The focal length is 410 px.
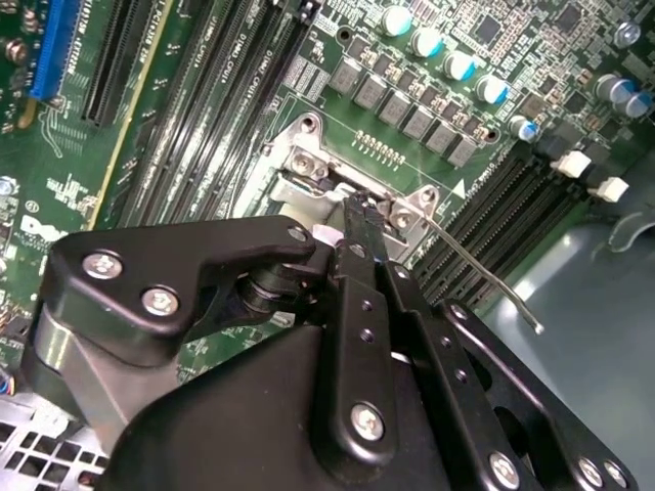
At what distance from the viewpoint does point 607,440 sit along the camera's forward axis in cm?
12.9

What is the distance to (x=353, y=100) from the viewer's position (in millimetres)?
144

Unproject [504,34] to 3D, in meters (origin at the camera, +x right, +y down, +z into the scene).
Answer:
(0.060, -0.070, 0.136)

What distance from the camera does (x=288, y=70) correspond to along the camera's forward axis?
0.463ft

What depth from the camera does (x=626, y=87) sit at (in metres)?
0.137

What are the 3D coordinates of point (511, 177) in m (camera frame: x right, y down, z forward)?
(0.073, -0.025, 0.158)

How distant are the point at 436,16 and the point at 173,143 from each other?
0.103 m

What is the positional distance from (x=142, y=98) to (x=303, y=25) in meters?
0.056

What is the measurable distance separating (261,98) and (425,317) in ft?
0.313

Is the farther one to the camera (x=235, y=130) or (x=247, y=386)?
(x=235, y=130)

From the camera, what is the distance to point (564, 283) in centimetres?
17.1

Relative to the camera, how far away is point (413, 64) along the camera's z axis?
140 millimetres

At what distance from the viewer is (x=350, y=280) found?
0.335 ft

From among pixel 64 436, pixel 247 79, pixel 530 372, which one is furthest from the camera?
pixel 64 436

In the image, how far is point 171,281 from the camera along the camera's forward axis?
0.076 meters

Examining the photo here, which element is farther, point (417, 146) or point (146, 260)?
point (417, 146)

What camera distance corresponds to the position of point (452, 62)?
5.26 inches

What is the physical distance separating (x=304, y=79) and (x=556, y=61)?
88 mm

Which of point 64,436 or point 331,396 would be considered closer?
point 331,396

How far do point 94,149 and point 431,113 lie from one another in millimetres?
128

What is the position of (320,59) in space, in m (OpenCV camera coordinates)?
(-0.002, -0.063, 0.139)

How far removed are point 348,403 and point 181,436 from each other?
26 millimetres

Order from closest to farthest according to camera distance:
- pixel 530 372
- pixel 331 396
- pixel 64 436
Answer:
pixel 331 396 < pixel 530 372 < pixel 64 436
